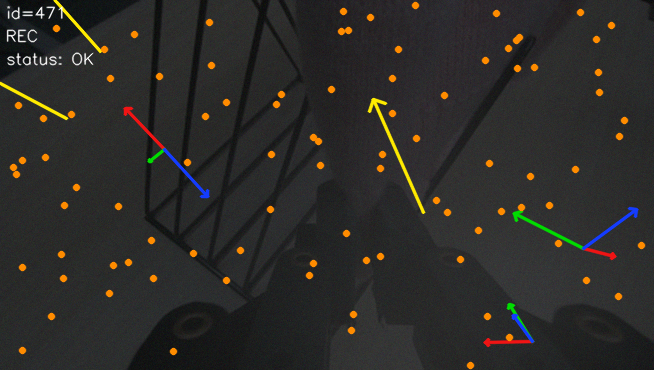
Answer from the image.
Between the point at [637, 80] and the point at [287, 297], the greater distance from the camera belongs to the point at [637, 80].
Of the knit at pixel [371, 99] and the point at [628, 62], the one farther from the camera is the point at [628, 62].
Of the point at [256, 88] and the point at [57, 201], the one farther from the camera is the point at [256, 88].
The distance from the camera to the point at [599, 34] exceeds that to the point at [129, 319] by 7.5 inches.
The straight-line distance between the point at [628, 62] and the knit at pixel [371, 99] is 18.9 inches.
